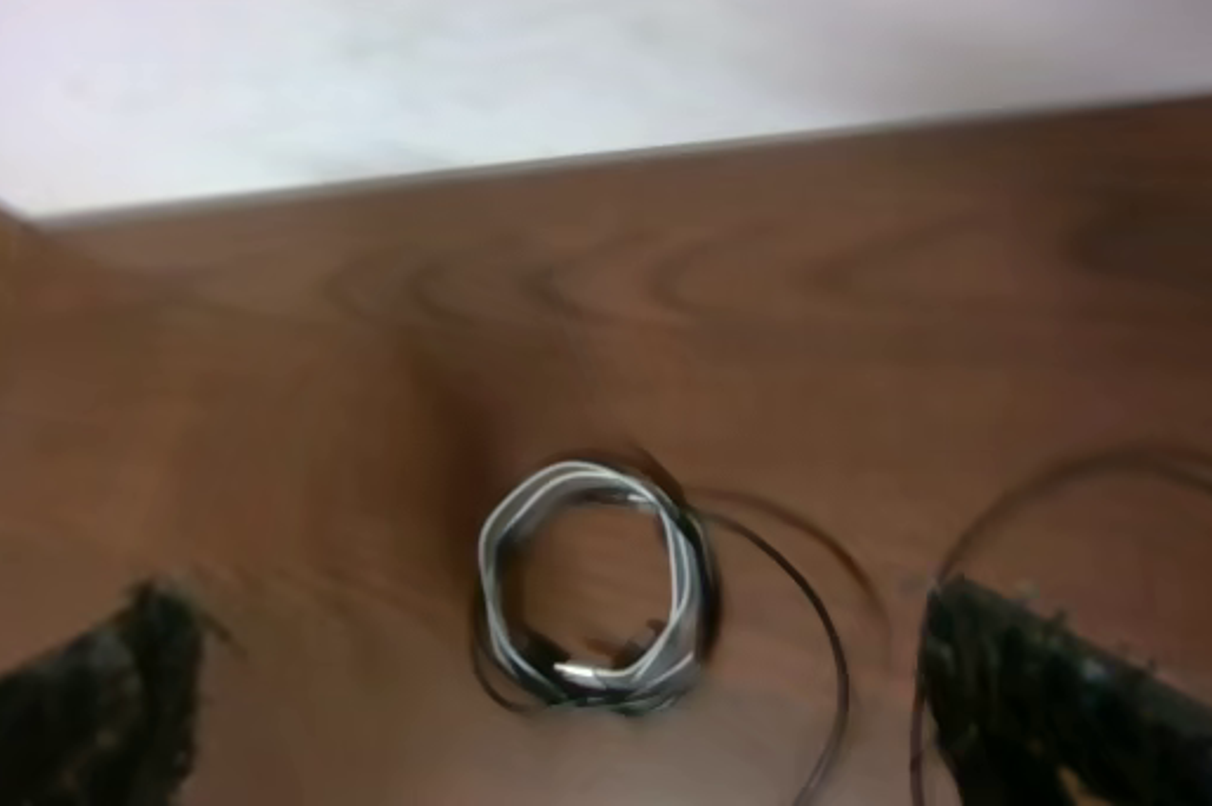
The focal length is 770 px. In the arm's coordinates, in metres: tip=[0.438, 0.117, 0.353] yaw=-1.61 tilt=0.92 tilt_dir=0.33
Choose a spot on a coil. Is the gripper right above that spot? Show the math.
Coil: pixel (597, 580)
Spot straight below the gripper: (840, 696)
Gap right in the picture ~ -0.133 m
Gap up in the picture ~ 0.065 m
Picture right, in the arm's axes = (cos(yaw), sin(yaw)) = (cos(-1.61), sin(-1.61)) = (-0.039, -0.999)
Picture up, in the arm's axes = (-sin(yaw), cos(yaw)) = (0.999, -0.039)
Move = gap right * picture right + gap up * picture up = -0.133 * (-0.039, -0.999) + 0.065 * (0.999, -0.039) = (0.070, 0.130) m
Goal = tip + move = (0.438, 0.117) + (0.070, 0.130) = (0.508, 0.247) m
Distance to move = sqrt(0.070**2 + 0.130**2) = 0.148 m
Lined up (within 0.02 m)? 0.148 >= 0.02, so no
